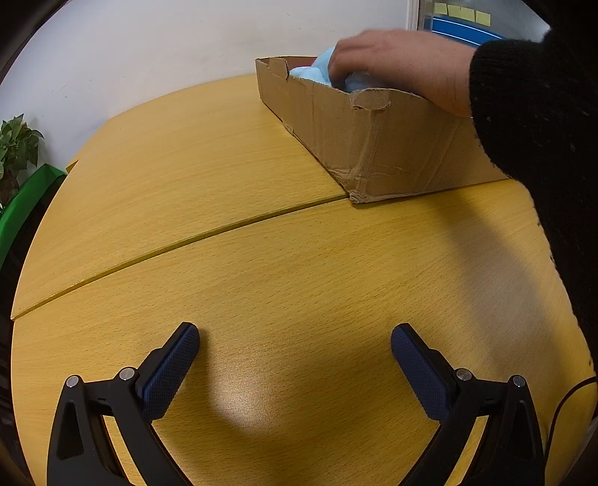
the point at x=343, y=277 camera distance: 127 mm
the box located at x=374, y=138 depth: 121 mm
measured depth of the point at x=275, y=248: 139 mm
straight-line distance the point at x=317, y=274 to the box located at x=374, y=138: 90 mm
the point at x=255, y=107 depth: 317 mm
